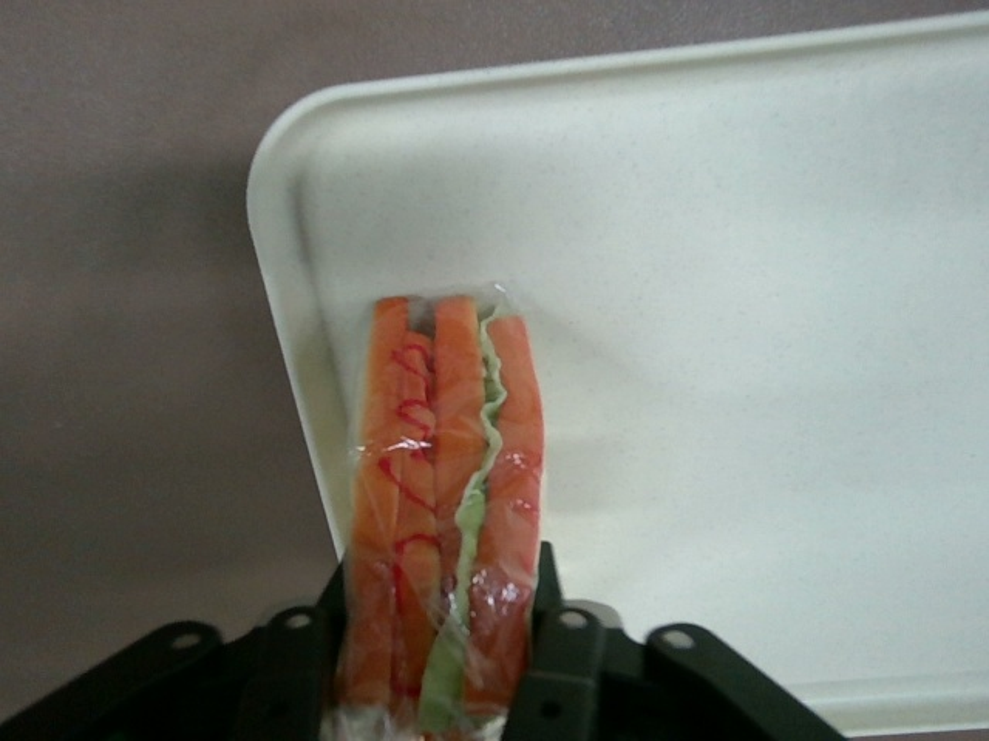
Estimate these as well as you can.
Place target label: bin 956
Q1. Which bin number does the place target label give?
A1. Bin 956

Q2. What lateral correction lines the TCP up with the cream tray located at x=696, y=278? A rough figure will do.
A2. Right: 3 inches.

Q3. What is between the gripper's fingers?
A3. A plastic-wrapped sandwich-like item

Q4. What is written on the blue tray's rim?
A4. The tray is cream rather than blue, and no writing is visible on its rim.

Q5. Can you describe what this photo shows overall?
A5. Two black gripper fingers hold an orange, layered item that looks like a sandwich in clear wrap, with a wavy green layer and red squiggles. Behind it is a large cream tray with rounded corners and a raised rim. The tray rests on a plain brownish-grey surface.

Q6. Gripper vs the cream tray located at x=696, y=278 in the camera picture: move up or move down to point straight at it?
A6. Up.

